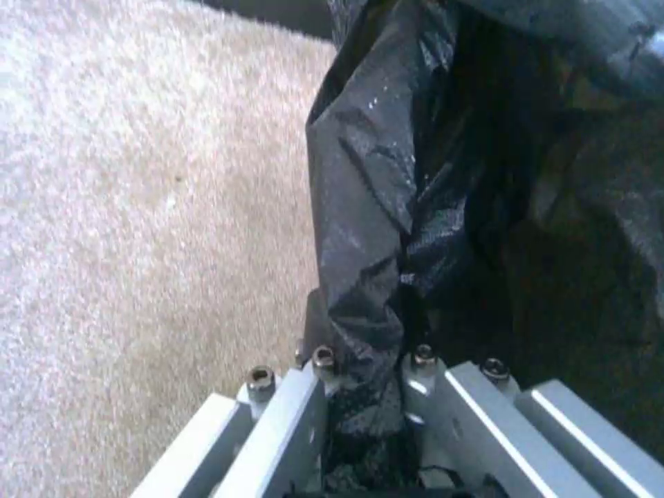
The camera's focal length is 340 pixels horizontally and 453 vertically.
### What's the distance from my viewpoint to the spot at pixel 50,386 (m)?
0.295 m

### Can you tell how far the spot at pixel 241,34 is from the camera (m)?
0.450 m

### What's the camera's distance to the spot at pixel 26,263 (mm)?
316 mm

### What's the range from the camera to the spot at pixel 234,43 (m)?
0.443 m

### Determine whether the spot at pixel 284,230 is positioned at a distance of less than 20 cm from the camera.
No

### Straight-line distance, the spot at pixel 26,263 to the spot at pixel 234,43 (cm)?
29.6 cm

